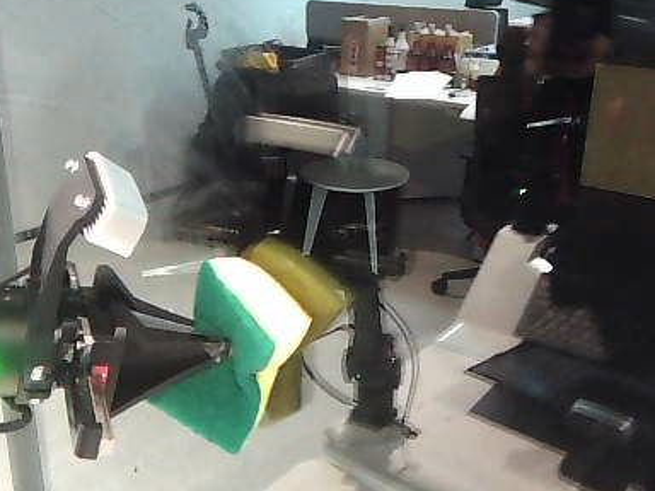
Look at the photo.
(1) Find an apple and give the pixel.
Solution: not in frame
(2) Along the viewing direction, how far away is the sponge?
Solution: around 17.4 inches
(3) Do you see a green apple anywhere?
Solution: no
